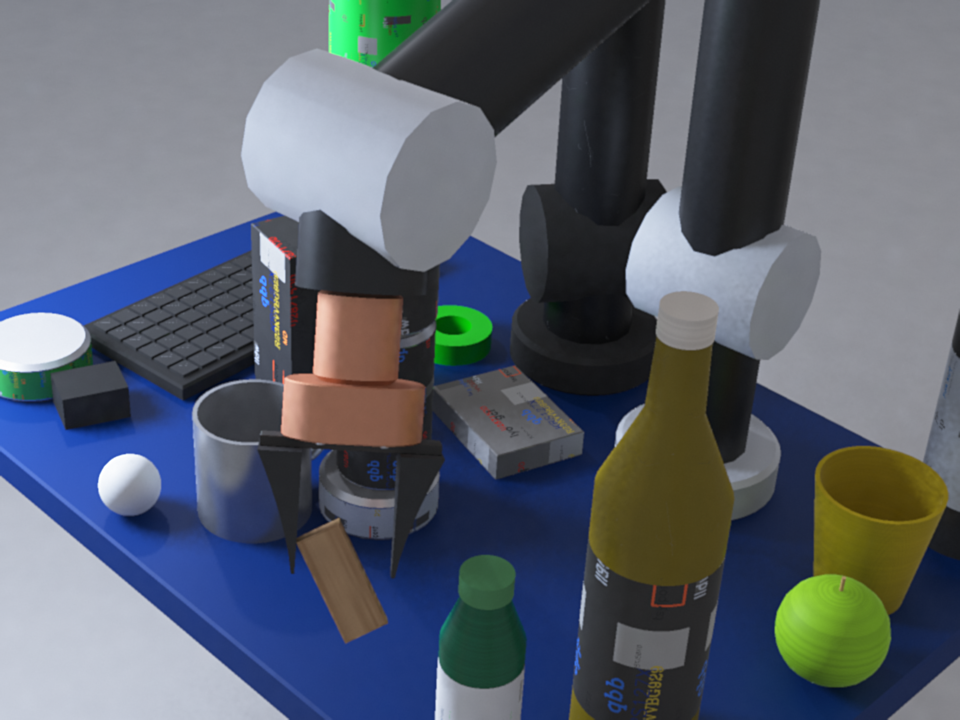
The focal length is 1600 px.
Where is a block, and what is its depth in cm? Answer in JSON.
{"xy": [90, 395], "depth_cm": 120.6}
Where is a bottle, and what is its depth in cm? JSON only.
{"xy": [657, 539], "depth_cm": 84.1}
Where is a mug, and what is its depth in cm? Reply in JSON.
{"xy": [238, 466], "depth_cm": 107.4}
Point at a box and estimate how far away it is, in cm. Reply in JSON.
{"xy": [506, 422], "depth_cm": 121.0}
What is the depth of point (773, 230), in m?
1.063
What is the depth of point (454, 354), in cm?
131.1
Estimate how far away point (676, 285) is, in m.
1.081
